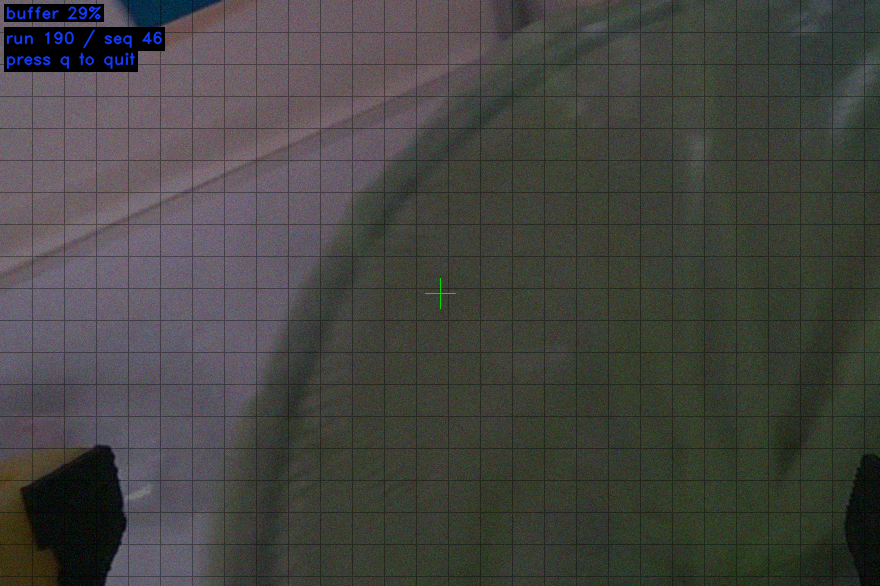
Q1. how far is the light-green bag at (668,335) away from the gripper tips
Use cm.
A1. The light-green bag at (668,335) is 18.0 centimetres away.

